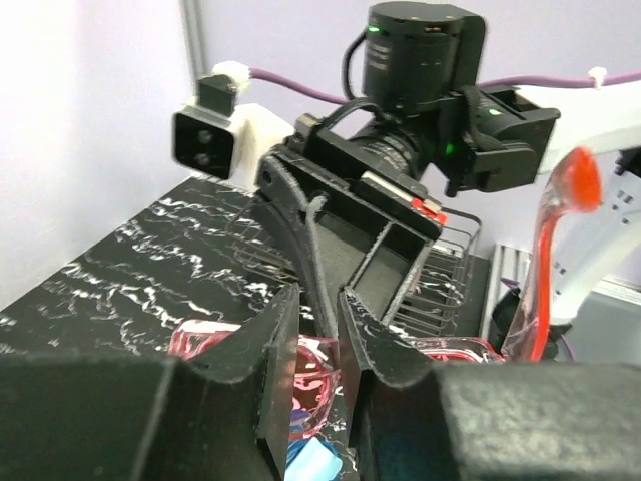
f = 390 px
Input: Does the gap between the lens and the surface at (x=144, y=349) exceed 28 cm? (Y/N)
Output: Y
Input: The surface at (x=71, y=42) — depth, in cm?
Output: 61.5 cm
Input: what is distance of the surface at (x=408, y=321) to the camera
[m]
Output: 0.670 m
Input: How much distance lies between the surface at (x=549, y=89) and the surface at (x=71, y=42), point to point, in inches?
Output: 27.0 in
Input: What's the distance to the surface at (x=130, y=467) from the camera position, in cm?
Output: 3.0 cm
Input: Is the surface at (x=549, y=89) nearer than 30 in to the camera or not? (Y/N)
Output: Y
